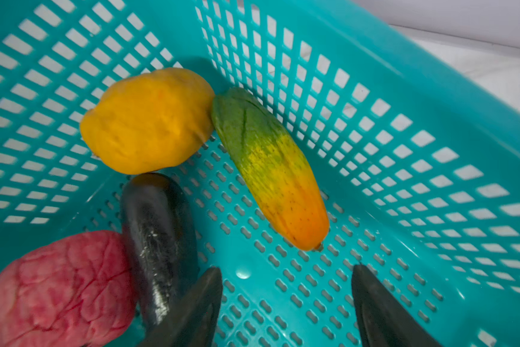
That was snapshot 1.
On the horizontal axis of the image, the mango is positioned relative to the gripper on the left.
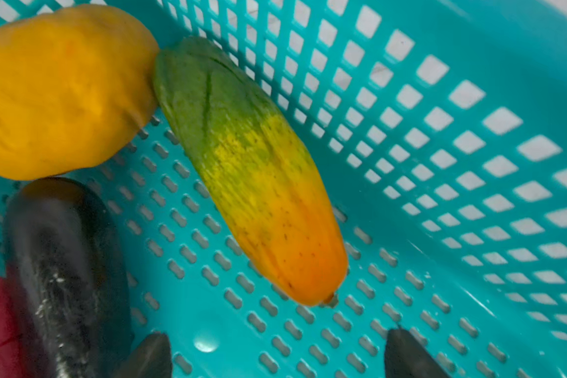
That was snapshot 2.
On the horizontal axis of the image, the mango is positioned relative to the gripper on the left.
